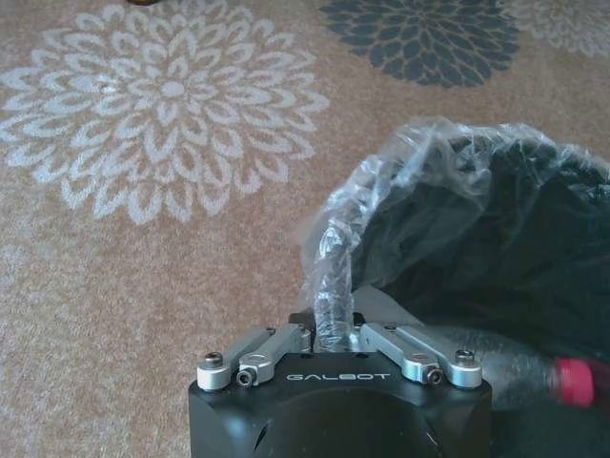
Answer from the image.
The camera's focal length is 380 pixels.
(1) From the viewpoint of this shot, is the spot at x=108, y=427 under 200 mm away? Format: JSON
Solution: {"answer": false}
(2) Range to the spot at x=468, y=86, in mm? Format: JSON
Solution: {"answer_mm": 623}
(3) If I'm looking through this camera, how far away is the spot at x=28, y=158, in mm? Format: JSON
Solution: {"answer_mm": 467}
